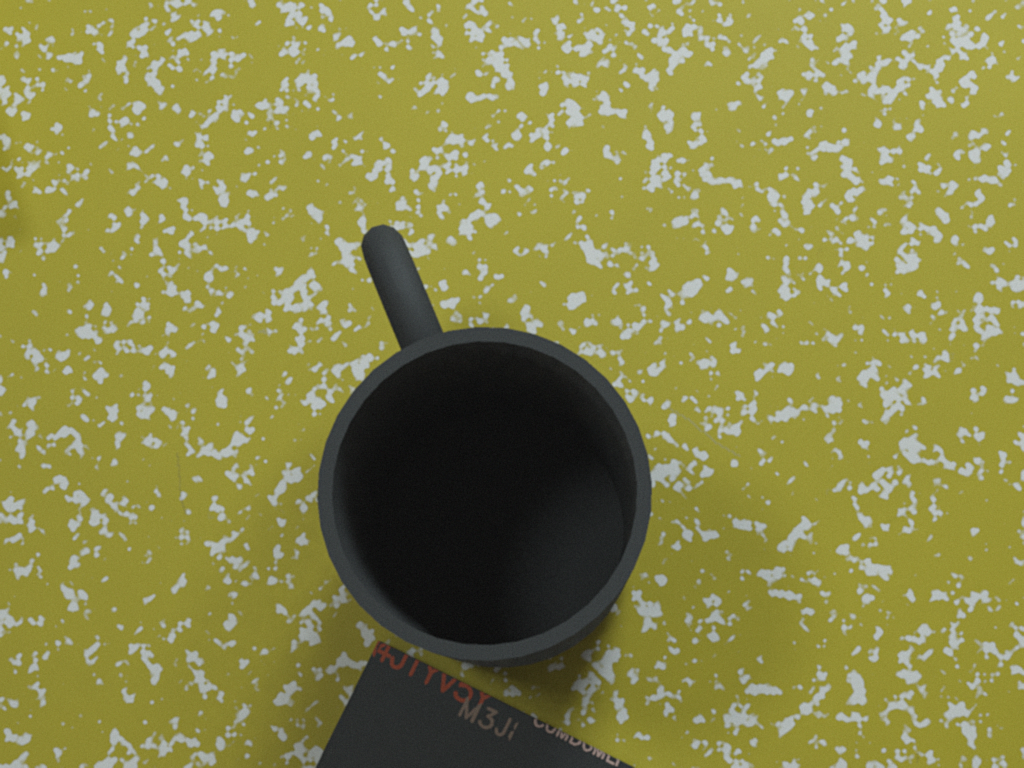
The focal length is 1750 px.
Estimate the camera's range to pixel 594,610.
34.7cm
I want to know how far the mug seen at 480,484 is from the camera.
44.2cm
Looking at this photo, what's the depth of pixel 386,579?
43.4cm
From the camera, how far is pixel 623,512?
42.9cm
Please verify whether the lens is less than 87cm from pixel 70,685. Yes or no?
Yes
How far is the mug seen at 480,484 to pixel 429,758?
6.9cm
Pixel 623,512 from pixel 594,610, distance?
8.3cm
